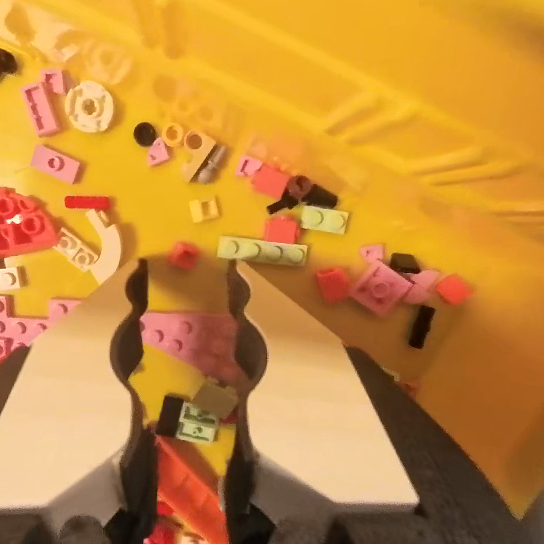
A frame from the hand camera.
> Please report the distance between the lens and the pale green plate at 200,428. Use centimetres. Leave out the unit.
16.0
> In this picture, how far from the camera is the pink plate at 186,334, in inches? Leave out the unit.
6.0
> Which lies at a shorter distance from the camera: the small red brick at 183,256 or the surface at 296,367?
surface at 296,367
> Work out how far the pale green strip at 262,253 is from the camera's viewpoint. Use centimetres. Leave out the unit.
15.4
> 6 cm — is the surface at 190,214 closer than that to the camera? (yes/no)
no
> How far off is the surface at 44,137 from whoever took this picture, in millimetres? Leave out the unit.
135
